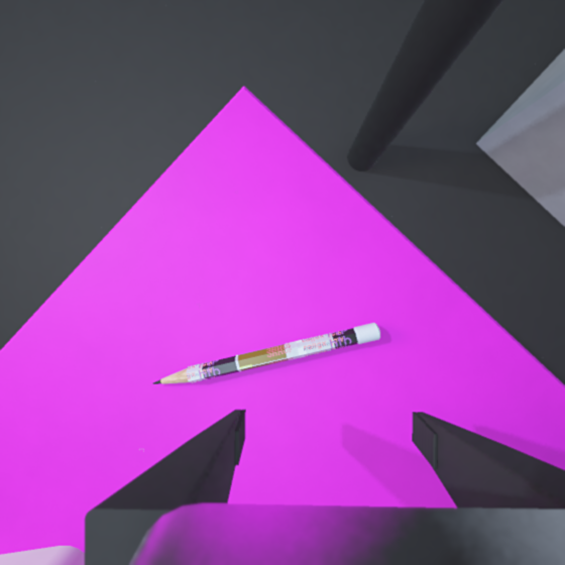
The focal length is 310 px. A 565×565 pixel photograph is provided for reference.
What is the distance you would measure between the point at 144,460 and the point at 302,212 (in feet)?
0.612

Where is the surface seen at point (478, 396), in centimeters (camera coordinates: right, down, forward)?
(12.4, 7.2, 19.3)

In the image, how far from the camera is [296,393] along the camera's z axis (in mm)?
194

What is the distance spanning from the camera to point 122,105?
0.936 meters

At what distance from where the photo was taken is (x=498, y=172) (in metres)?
0.930

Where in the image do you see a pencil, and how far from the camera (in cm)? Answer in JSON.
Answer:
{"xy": [274, 354], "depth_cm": 18.4}

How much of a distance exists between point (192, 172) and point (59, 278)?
38.68 inches

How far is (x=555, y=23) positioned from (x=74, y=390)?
1.470 metres

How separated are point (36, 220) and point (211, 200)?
3.418 feet

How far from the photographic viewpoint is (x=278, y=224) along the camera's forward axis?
0.633ft

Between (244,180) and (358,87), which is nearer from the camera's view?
(244,180)

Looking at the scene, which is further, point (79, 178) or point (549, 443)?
point (79, 178)

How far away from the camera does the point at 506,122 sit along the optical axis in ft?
2.619

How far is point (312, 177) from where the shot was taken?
19.2 centimetres

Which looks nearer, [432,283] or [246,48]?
[432,283]

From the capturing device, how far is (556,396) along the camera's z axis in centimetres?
19.3

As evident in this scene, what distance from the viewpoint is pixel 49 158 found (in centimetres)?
94.0

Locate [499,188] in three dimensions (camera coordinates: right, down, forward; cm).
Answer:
(66.0, -28.6, 93.0)
